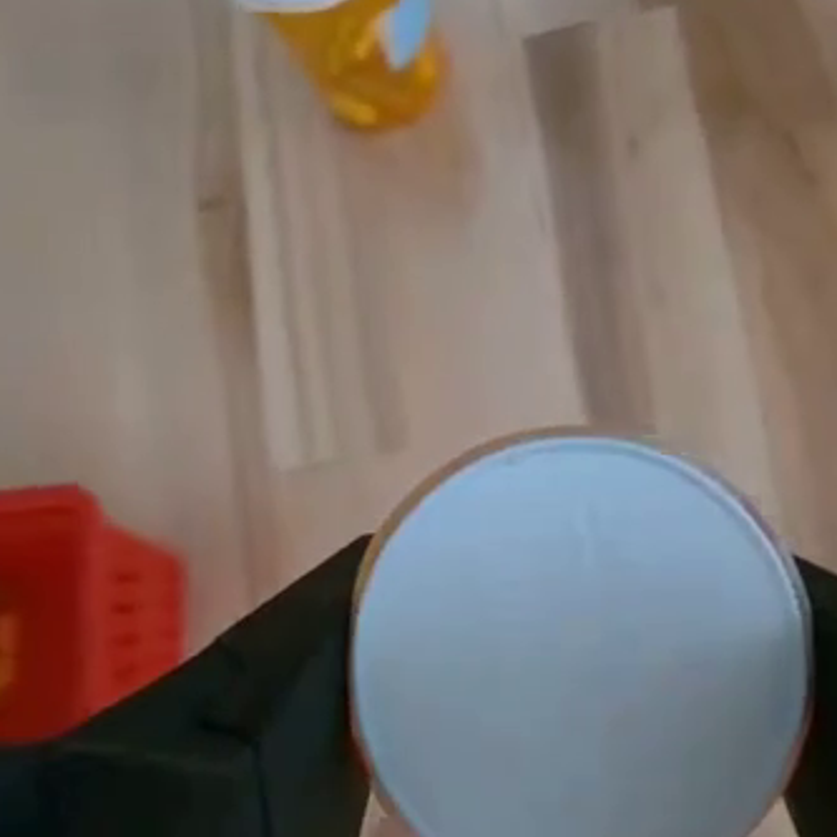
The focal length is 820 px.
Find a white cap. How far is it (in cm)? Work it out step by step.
Location: (584, 634)
Endpoints: (353, 654), (808, 654)
Span in the image = 808 − 353 = 455 px
Real span ≈ 4.5 cm
Distance = focal length × real span / span in the image = 820 × 4.5 / 455 = 8.1 cm
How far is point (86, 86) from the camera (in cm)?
25.4
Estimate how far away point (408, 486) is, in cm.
21.9
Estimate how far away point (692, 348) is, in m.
0.214
